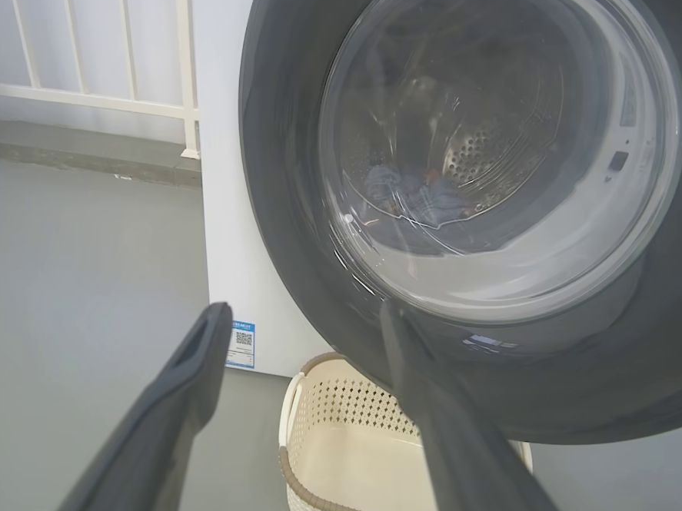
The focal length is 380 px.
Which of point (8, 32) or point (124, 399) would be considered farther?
point (8, 32)

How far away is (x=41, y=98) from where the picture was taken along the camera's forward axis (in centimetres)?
119.8

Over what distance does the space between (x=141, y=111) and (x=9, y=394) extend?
3.162 feet

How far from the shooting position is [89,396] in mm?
577

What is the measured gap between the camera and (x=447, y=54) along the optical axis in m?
0.399

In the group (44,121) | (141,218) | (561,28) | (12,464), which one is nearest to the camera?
(561,28)

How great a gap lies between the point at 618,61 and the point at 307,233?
364mm

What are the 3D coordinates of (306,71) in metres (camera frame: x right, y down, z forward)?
(-0.035, -0.186, 0.374)

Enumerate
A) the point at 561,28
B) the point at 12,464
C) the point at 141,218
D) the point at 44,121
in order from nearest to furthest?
the point at 561,28 → the point at 12,464 → the point at 141,218 → the point at 44,121

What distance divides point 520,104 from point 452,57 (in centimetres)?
9.2

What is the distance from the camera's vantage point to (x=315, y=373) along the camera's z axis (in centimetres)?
53.4

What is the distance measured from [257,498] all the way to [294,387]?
0.161m

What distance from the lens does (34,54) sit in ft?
3.677

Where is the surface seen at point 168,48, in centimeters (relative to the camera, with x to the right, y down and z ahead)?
(-52.3, -62.8, 108.9)

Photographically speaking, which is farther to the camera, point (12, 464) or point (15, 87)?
point (15, 87)

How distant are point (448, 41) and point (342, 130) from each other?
5.53 inches

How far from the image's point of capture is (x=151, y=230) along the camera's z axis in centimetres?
101.2

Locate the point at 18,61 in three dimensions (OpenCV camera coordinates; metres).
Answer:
(-1.069, -0.645, 1.137)

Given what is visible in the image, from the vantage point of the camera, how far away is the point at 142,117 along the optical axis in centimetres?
127.3

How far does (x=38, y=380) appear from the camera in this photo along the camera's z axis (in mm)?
583

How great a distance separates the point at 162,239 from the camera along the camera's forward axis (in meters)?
0.992

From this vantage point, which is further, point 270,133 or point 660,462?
point 660,462

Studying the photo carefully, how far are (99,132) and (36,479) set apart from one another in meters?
1.240
